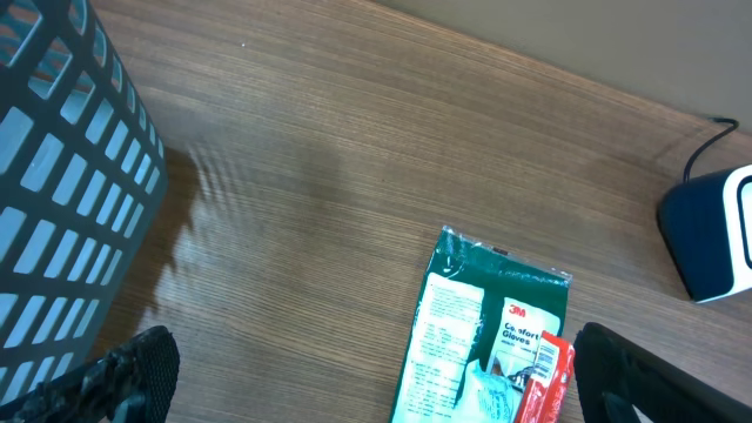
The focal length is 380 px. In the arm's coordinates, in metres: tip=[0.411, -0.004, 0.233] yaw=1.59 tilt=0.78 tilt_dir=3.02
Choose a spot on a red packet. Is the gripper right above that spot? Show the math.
Red packet: pixel (546, 387)
Spot straight below the gripper: (334, 339)
Offset right in the picture: about 0.181 m
Offset up in the picture: about -0.037 m
Picture right, in the arm's axes = (cos(yaw), sin(yaw)) = (cos(1.59), sin(1.59)) = (-0.019, 1.000)
Picture up, in the arm's axes = (-sin(yaw), cos(yaw)) = (-1.000, -0.019)
Move = offset right * picture right + offset up * picture up = 0.181 * (-0.019, 1.000) + (-0.037) * (-1.000, -0.019) = (0.034, 0.182) m
Goal = tip + move = (0.411, -0.004) + (0.034, 0.182) = (0.445, 0.178) m
Distance to move = sqrt(0.034^2 + 0.182^2) = 0.185 m
Lined up (within 0.02 m)? 0.185 >= 0.02, so no
